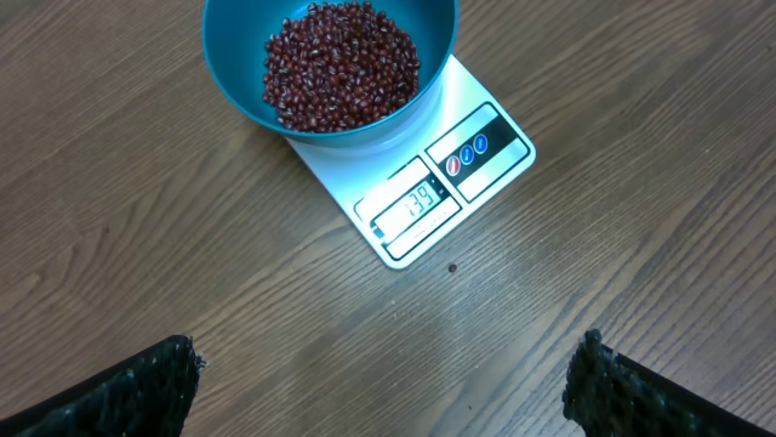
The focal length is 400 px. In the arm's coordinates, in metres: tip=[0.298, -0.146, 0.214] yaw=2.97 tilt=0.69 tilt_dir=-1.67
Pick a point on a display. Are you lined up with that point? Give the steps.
Display: pixel (418, 200)
Going straight down, the gripper lands at: (405, 326)
Error right in the image ≈ 0.011 m
Error up in the image ≈ 0.095 m
Image right, in the arm's axes = (cos(yaw), sin(yaw)) = (cos(2.97), sin(2.97)) = (-0.985, 0.171)
Image up, in the arm's axes = (-sin(yaw), cos(yaw)) = (-0.171, -0.985)
Move = error right × image right + error up × image up = 0.011 × (-0.985, 0.171) + 0.095 × (-0.171, -0.985) = (-0.027, -0.092) m
New position = tip + move = (0.298, -0.146) + (-0.027, -0.092) = (0.271, -0.238) m
Distance to move = √((-0.027)² + (-0.092)²) = 0.096 m
Lined up (within 0.02 m)? 0.096 ≥ 0.02, so no
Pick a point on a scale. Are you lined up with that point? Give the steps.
Scale: pixel (353, 182)
Going straight down, the gripper lands at: (405, 326)
Error right in the image ≈ -0.040 m
Error up in the image ≈ 0.110 m
Image right, in the arm's axes = (cos(yaw), sin(yaw)) = (cos(2.97), sin(2.97)) = (-0.985, 0.171)
Image up, in the arm's axes = (-sin(yaw), cos(yaw)) = (-0.171, -0.985)
Move = error right × image right + error up × image up = -0.040 × (-0.985, 0.171) + 0.110 × (-0.171, -0.985) = (0.021, -0.115) m
New position = tip + move = (0.298, -0.146) + (0.021, -0.115) = (0.319, -0.261) m
Distance to move = √(0.021² + (-0.115)²) = 0.117 m
Lined up (within 0.02 m)? 0.117 ≥ 0.02, so no
